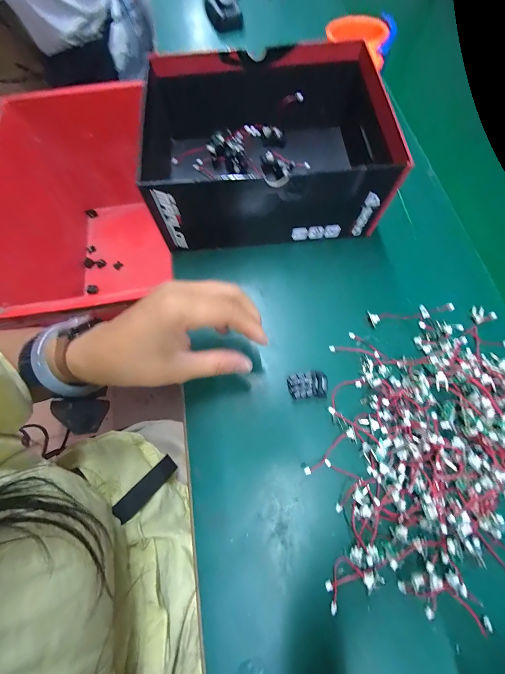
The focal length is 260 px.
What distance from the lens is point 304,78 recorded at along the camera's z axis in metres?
0.30

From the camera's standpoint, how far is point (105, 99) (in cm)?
59.1

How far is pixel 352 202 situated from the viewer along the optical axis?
0.833ft

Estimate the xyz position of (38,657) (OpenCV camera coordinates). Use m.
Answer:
(-0.112, 0.167, 0.133)

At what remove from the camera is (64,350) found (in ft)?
0.65

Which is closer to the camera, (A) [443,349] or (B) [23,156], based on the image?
(A) [443,349]

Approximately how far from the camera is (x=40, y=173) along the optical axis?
2.064 ft

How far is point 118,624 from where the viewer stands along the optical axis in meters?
0.22

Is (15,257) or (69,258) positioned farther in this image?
(69,258)

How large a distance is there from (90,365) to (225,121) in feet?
1.13

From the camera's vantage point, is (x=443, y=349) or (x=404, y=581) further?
(x=443, y=349)

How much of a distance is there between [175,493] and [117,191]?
87.6 centimetres

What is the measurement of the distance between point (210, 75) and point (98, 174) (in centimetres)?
62.5

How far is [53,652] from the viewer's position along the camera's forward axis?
13.9 centimetres

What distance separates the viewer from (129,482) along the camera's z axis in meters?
0.31

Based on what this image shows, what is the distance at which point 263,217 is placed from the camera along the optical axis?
0.26 m

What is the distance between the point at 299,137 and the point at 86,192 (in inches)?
27.82

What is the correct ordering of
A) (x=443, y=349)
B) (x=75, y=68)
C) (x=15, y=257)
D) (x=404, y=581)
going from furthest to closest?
1. (x=75, y=68)
2. (x=15, y=257)
3. (x=443, y=349)
4. (x=404, y=581)

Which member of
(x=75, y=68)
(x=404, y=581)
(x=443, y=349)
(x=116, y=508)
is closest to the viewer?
(x=404, y=581)

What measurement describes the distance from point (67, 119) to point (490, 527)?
992 mm

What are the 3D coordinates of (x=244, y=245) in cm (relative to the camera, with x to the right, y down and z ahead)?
(-0.9, -10.6, 29.6)

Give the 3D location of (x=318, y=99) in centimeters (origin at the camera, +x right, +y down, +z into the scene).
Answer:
(8.3, -30.0, 32.3)

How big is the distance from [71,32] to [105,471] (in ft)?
3.33
